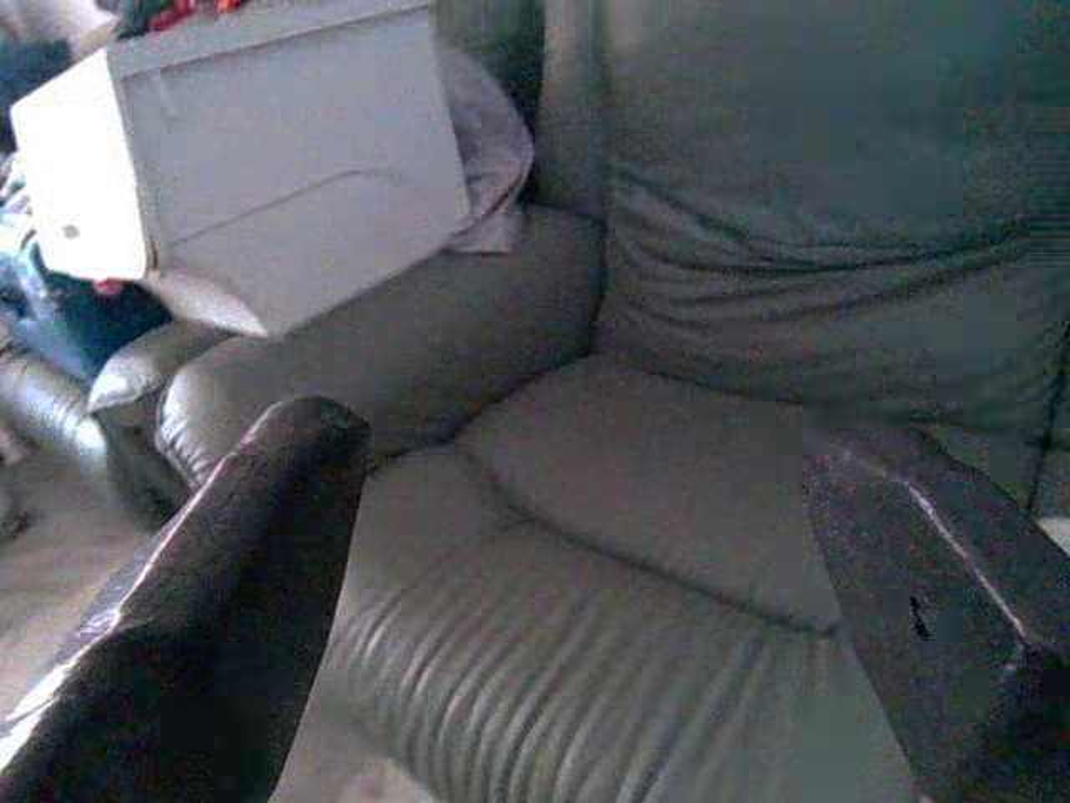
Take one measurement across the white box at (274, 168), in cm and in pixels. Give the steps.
Actual span ≈ 50.1 cm
Edge pixels: (37, 221), (452, 129)
Apparent span = √((452 − 37)² + (221 − 129)²) = 425 px
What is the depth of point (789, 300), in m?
0.699
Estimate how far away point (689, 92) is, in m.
0.700
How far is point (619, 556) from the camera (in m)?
0.585
